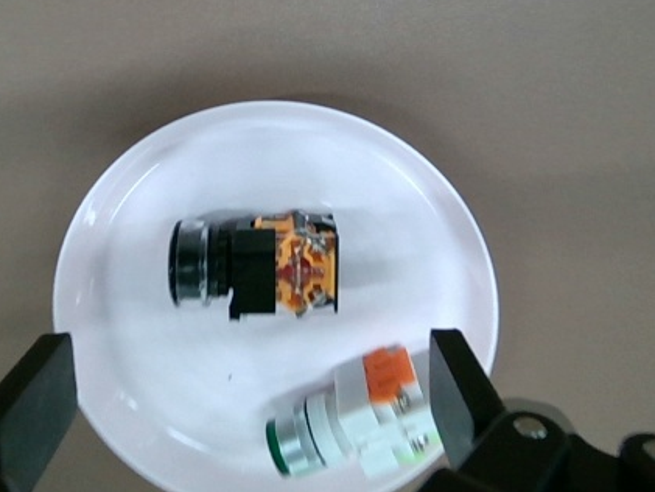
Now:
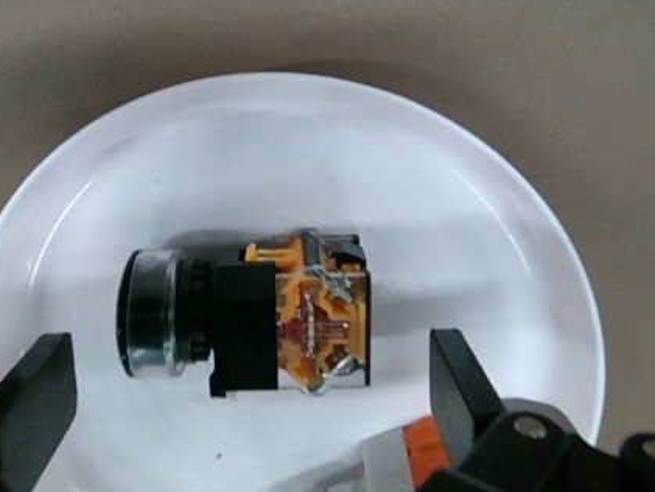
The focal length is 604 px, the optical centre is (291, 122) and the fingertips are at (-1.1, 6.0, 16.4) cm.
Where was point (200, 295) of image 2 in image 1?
[224, 250]
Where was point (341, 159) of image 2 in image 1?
[323, 162]
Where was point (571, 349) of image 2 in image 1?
[477, 294]
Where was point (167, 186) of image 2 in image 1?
[200, 177]
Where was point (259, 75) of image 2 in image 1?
[266, 102]
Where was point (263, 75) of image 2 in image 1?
[270, 102]
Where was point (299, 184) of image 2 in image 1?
[292, 178]
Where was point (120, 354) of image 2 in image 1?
[170, 288]
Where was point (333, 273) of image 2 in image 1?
[314, 234]
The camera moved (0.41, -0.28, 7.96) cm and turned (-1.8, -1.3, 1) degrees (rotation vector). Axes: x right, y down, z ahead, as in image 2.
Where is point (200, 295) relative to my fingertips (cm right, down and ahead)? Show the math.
Match in image 1: (224, 250)
Lens distortion: small
With the camera's turn undone = (224, 250) rotated by (1.8, 1.3, -1) degrees = (240, 231)
Disparity in y = 231 - 295 = -64 px
Pixels from centre = 231 - 122 = 109 px
Depth = (focal length * move down - pixels from centre * move ahead) / disparity = (604 * (-0.28) - 109 * 7.96) / (-64) = (-169.12 - 867.64) / (-64) = -1036.76 / (-64) = 16.2 cm
Right of the camera = (x - centre x) * depth / focal length = (200 - 291) * 16.2 / 604 = -2.4 cm
Down from the camera = (y - centre y) * depth / focal length = (295 - 122) * 16.2 / 604 = 4.6 cm
From the fingertips = (right, down, depth) - fingertips = (-2.4, 4.6, 16.2) - (-1.1, 6.0, 16.4) = (-1.3, -1.4, -0.2) cm
Is that point where the fingertips would close? maybe
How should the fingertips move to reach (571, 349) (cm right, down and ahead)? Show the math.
Match in image 1: (477, 294)
Lens distortion: small
With the camera's turn undone = (477, 294) rotated by (1.8, 1.3, -1) degrees = (493, 271)
Disparity in x = 493 - 571 = -78 px
Pixels from centre = 493 - 291 = 202 px
Depth = (focal length * move right - pixels from centre * move ahead) / disparity = (604 * 0.41 - 202 * 7.96) / (-78) = (247.64 - 1607.92) / (-78) = -1360.28 / (-78) = 17.4 cm
Right of the camera = (x - centre x) * depth / focal length = (571 - 291) * 17.4 / 604 = 8.1 cm
Down from the camera = (y - centre y) * depth / focal length = (349 - 122) * 17.4 / 604 = 6.5 cm
From the fingertips = (right, down, depth) - fingertips = (8.1, 6.5, 17.4) - (-1.1, 6.0, 16.4) = (9.2, 0.5, 1.0) cm
Is that point where the fingertips would close? no
